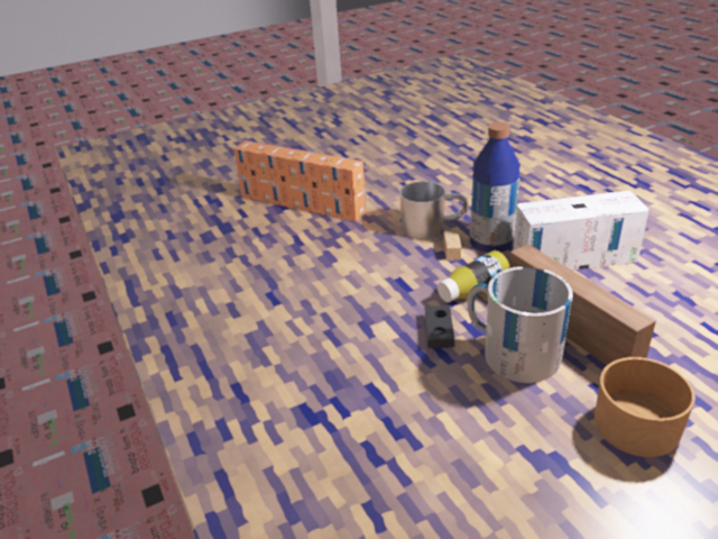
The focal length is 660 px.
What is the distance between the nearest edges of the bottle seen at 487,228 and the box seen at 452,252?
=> Roughly 0.020 metres
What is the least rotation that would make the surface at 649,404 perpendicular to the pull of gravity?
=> Roughly 0°
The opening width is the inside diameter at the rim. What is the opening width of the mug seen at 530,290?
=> Roughly 0.088 metres
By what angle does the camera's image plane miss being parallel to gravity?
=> Roughly 35°
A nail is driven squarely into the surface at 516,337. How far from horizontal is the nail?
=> Roughly 0°
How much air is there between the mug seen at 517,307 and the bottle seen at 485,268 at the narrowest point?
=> Roughly 0.060 metres
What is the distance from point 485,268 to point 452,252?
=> Roughly 0.094 metres
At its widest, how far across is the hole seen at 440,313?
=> Roughly 0.017 metres
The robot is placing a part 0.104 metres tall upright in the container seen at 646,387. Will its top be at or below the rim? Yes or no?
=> No
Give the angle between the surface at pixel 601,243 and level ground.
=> Roughly 90°
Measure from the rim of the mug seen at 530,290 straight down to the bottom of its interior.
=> Roughly 0.097 metres
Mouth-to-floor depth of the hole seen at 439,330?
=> Roughly 0.006 metres
